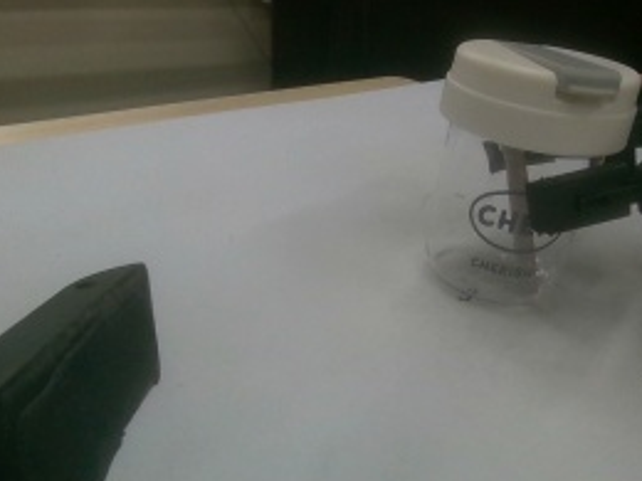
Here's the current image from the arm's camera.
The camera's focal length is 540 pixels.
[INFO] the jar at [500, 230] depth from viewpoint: 24.3cm
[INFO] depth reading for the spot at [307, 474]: 17.2cm
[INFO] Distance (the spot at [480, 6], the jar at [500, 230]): 105.0cm
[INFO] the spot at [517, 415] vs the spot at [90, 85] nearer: the spot at [517, 415]
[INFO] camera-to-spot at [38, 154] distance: 37.8cm
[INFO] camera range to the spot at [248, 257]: 28.6cm
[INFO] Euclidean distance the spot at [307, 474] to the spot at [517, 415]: 8.6cm
